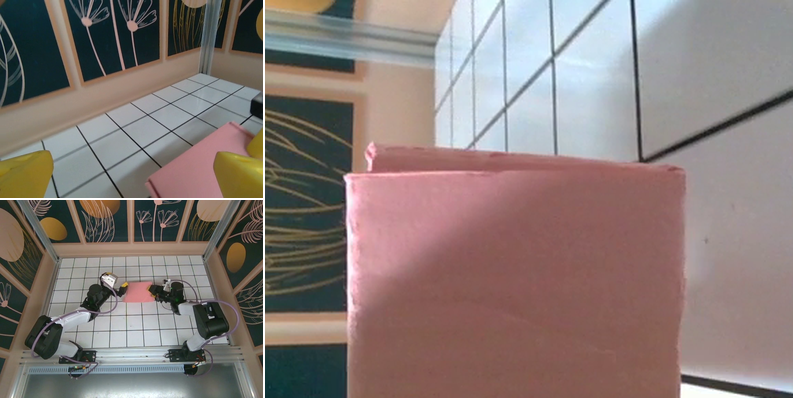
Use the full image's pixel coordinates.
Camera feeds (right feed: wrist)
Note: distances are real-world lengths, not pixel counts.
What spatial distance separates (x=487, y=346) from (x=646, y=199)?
0.085ft

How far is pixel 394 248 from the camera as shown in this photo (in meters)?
0.063

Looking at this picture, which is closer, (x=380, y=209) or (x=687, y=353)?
(x=380, y=209)

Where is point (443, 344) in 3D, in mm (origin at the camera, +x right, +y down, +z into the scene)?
(-10, 17, 64)

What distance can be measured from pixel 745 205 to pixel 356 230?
17.3 centimetres

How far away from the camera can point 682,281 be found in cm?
6.7

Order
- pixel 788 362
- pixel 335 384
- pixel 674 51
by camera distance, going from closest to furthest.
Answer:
pixel 788 362, pixel 674 51, pixel 335 384

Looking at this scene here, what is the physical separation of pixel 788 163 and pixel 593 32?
17.1cm

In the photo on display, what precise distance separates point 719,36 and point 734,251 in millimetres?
86

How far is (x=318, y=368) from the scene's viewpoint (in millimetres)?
716

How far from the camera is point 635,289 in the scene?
6.6 cm

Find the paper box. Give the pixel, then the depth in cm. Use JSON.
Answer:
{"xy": [515, 336], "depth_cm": 6.4}

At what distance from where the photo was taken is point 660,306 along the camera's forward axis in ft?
0.217

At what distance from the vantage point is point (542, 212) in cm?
6.5

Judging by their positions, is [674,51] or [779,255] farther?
[674,51]

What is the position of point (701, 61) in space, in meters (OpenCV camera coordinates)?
(0.071, -0.056, 0.233)

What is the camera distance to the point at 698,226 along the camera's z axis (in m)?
0.228

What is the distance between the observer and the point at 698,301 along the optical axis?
0.733 feet
